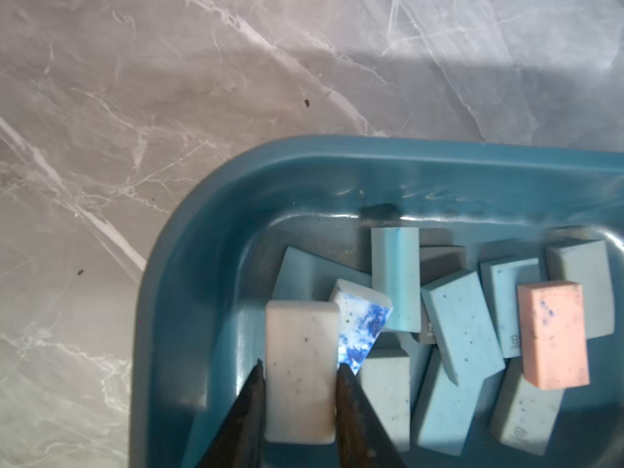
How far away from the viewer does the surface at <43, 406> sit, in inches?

5.1

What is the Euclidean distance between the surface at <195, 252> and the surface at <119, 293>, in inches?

3.3

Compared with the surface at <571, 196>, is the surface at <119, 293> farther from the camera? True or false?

True

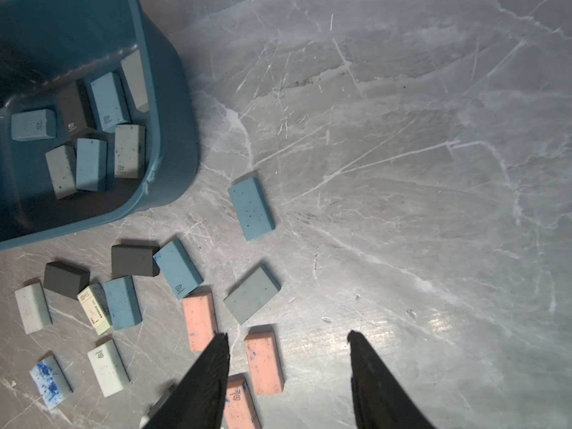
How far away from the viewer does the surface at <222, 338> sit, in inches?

3.6

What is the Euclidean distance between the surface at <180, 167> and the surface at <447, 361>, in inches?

9.5

